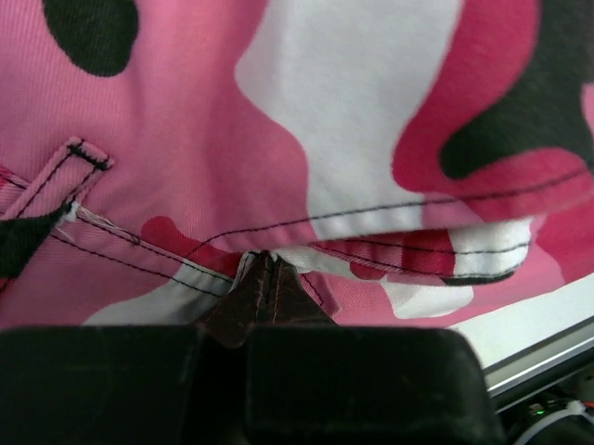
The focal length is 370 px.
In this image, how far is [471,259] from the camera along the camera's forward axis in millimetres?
117

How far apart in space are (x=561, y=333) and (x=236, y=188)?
0.25 m

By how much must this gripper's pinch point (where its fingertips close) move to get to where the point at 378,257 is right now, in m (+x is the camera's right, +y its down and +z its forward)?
(0.038, -0.005, -0.015)

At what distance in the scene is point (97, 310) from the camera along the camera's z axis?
12.0 cm

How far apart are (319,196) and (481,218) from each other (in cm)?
4.2

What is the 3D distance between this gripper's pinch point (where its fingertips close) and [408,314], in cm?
7.1

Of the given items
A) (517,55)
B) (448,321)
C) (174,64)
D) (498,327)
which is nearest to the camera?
(517,55)

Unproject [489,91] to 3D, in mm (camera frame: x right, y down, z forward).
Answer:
(42, -28, 76)

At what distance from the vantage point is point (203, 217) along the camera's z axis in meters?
0.12

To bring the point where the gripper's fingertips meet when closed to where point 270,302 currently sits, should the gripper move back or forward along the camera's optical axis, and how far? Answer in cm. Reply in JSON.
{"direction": "back", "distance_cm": 5.3}

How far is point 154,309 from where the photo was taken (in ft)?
0.43

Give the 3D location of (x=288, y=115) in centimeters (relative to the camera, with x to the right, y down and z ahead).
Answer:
(0.0, -2.8, 9.3)

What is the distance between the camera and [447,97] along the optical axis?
0.261ft

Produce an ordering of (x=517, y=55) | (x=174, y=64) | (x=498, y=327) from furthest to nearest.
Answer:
(x=498, y=327) → (x=174, y=64) → (x=517, y=55)

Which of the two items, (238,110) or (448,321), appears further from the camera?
(448,321)

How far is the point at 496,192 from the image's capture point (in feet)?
0.28

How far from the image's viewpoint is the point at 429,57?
0.08 meters

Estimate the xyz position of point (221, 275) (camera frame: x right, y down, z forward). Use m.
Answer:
(-0.026, 0.019, 0.136)

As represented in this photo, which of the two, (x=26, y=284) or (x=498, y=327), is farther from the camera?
(x=498, y=327)

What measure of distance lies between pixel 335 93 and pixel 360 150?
0.02 metres

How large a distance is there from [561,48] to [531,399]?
0.860 ft

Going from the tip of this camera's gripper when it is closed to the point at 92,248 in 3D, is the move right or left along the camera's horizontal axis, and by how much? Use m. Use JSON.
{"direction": "left", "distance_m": 0.054}

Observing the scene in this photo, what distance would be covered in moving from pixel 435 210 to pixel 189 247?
0.261 feet

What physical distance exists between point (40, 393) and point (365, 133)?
3.19 inches

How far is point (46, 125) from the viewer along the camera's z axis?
0.09 meters

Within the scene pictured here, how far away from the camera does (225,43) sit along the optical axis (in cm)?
9.0

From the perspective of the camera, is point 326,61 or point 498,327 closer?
point 326,61
